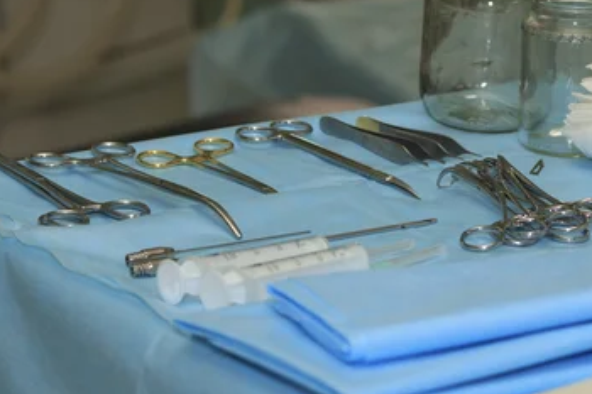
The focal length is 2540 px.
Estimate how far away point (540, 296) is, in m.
1.576
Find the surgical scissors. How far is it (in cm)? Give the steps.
Position in the image: (117, 168)
Edges: (34, 154), (241, 232)
Size in pixels = sqrt((241 - 34)^2 + (232 - 154)^2) = 221 px
Real size: about 17.0 cm
Depth = focal length * real size / size in pixels = 2540 * 17.0 / 221 = 195.4 cm
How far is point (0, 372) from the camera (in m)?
1.820
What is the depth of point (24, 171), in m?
1.928
